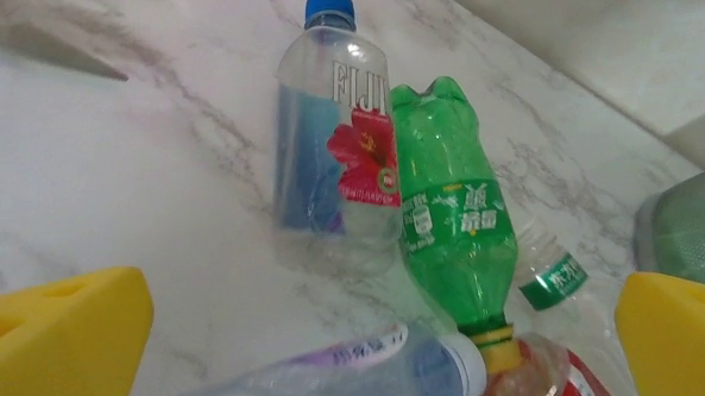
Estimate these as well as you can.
Q: If the camera image is displayed rotated a half-turn, which side, right or left, would the dimpled green bottle at [458, 240] be on relative to the blue-capped bottle at [337, 178]?
A: left
Q: If something is placed just right of the blue-capped bottle at [337, 178] in the picture, is it on the side of the blue-capped bottle at [337, 178] that faces the dimpled green bottle at [458, 240]?
A: yes
